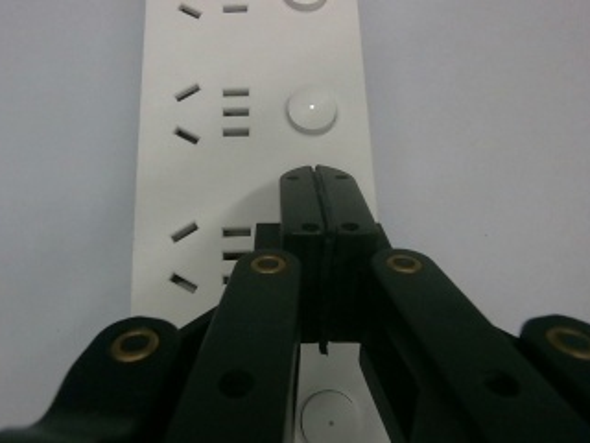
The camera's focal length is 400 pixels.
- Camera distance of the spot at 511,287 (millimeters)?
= 140
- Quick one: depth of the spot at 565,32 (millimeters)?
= 164
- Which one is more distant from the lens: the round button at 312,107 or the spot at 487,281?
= spot at 487,281
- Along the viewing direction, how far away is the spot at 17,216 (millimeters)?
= 140
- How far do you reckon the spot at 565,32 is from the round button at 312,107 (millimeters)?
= 122
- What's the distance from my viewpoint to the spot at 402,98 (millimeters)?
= 156
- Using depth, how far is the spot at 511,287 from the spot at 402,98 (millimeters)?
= 79
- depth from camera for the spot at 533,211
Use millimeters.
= 146
